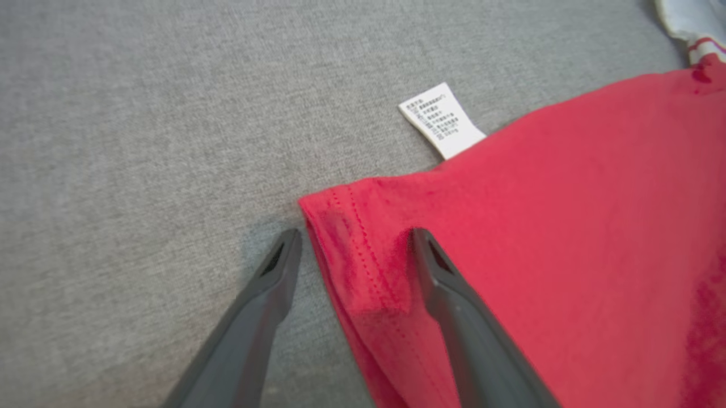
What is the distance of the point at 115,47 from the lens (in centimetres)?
9.9

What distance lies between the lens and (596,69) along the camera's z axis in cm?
14.9

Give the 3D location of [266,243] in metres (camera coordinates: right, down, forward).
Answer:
(-0.032, 0.015, 0.094)

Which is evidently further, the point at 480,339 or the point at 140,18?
the point at 140,18

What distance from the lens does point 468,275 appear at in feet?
0.333

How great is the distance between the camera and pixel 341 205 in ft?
0.320

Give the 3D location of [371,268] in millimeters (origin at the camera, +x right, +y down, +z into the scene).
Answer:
(3, 24, 95)

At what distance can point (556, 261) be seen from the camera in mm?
109

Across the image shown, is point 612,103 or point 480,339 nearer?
point 480,339

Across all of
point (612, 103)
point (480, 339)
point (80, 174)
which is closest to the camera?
point (480, 339)

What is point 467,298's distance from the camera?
0.072m

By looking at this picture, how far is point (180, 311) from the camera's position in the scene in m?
0.084

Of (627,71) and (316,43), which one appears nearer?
(316,43)

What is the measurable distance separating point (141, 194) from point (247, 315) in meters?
0.057

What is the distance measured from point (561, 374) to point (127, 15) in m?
0.214

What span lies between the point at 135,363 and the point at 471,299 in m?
0.097

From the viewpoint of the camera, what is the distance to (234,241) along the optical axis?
0.092 m

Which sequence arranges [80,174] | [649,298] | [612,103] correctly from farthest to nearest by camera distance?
[612,103] > [649,298] > [80,174]

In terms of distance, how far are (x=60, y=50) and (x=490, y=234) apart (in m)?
0.174

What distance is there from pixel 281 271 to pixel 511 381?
0.061 metres

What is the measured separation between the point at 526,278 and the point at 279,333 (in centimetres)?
9.1

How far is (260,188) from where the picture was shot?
98 mm

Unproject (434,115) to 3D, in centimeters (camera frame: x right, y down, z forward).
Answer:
(3.0, -3.5, 11.8)
